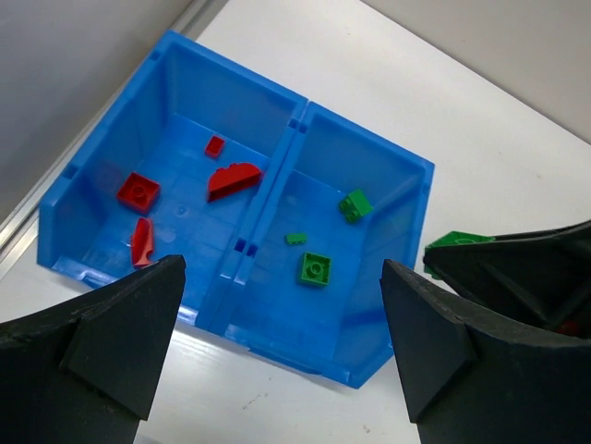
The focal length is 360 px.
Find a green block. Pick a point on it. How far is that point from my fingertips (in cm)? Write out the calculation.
Where the fingertips would meet: at (280, 266), depth ≈ 14.9 cm
Green block: at (315, 273), depth ≈ 40.0 cm
Forward = object depth − fingertip depth = 40.0 − 14.9 = 25.1 cm
Right of the fingertips ≈ 2.8 cm
Down from the fingertips ≈ 3.6 cm
Total distance = √(forward² + right² + down²) = √(25.1² + 2.8² + 3.6²) = 25.5 cm
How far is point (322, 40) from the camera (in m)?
0.557
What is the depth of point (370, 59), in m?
0.575
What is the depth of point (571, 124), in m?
0.663
